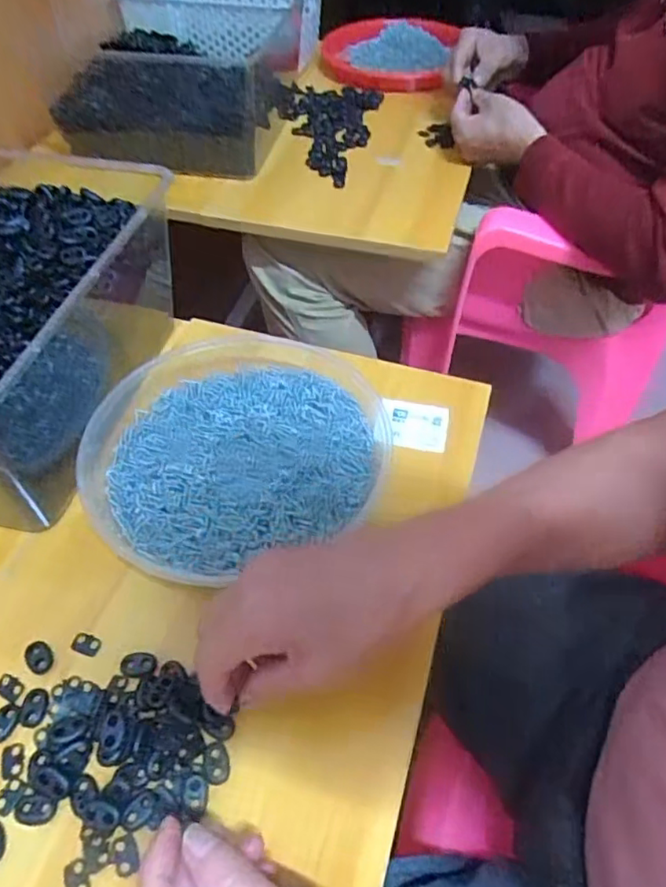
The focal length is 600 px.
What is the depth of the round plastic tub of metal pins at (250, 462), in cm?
46.5
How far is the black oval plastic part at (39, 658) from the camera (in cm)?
37.8
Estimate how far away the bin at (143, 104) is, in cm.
74.8
